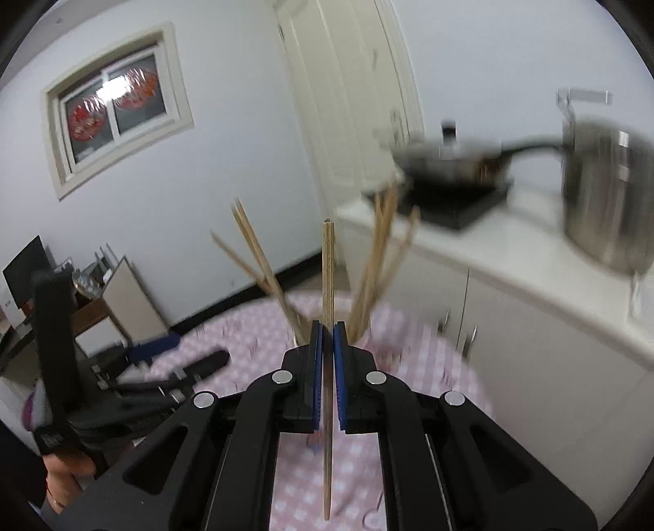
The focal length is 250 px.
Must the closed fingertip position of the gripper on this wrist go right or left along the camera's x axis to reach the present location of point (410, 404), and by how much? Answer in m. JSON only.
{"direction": "right", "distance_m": 0.024}

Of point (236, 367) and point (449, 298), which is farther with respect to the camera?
point (449, 298)

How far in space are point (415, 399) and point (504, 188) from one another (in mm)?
632

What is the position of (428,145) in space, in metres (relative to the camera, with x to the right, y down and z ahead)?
(0.243, -0.285, 0.513)

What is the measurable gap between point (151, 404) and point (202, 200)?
1.545 m

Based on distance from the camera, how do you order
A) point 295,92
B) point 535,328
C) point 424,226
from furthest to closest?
1. point 295,92
2. point 424,226
3. point 535,328

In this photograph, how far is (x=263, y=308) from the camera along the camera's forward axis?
0.491m

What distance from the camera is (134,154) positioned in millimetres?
1075

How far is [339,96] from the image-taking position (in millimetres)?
1078

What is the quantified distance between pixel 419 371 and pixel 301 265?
65.21 inches

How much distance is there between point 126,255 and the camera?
1240 mm

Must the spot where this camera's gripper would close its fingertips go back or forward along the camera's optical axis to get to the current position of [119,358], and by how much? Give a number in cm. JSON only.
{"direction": "forward", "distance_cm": 2.3}

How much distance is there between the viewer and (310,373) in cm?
8.4

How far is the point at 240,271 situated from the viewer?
1698mm

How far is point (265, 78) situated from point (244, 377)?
1.701 m

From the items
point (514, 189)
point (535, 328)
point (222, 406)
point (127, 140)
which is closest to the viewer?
point (222, 406)

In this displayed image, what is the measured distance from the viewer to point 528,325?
28.2 cm

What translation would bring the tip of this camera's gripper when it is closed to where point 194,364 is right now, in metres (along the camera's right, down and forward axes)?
(-0.092, 0.031, 0.019)

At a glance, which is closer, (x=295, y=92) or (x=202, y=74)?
(x=202, y=74)

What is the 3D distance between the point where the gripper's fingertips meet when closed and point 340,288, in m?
1.553

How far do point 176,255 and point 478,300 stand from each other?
162.0cm

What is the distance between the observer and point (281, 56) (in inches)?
48.66

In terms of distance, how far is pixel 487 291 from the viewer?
341 mm

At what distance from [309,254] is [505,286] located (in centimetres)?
167.8

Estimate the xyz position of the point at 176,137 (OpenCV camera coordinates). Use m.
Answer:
(-0.892, -0.776, 1.178)

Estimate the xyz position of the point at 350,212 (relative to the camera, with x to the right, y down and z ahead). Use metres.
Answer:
(0.065, -0.141, 0.647)

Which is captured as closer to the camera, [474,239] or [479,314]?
[479,314]
